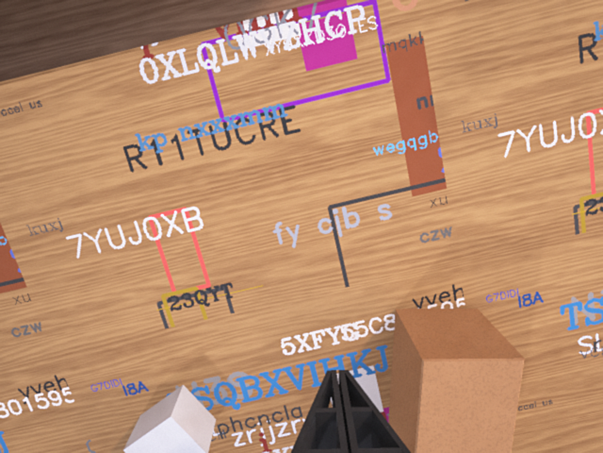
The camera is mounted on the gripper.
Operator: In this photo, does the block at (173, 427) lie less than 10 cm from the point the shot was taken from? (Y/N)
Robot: N
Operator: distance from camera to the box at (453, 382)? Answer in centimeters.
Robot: 21.6 cm
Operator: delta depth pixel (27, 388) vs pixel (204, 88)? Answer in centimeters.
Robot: 4.0 cm
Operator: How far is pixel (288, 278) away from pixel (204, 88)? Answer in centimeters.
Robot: 11.3 cm
